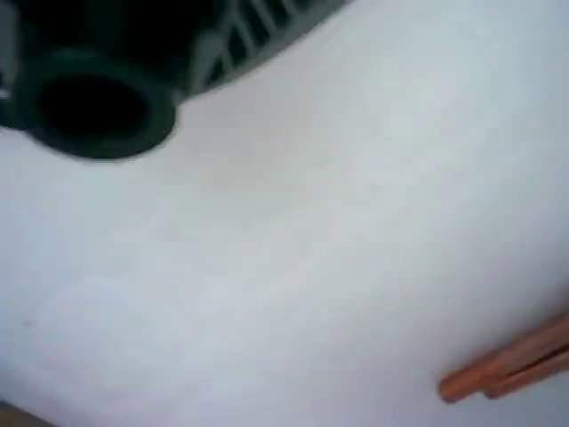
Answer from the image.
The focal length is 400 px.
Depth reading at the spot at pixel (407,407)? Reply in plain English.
The picture puts the spot at pixel (407,407) at a depth of 216 mm.
